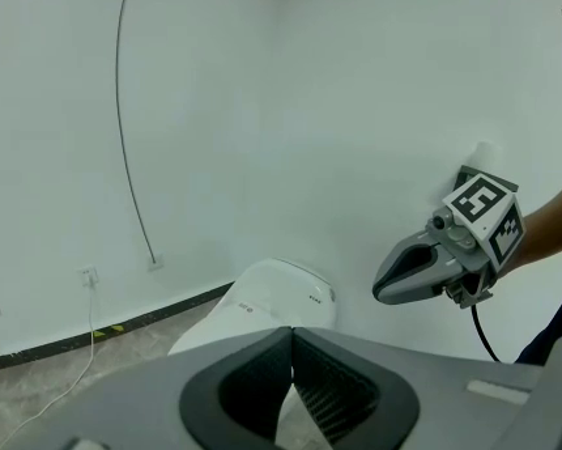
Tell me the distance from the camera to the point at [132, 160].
0.743 m

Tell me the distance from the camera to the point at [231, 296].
0.755 m

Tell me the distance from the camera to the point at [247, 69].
0.955 m

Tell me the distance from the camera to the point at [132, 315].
0.917 m

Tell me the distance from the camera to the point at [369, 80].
0.638 m

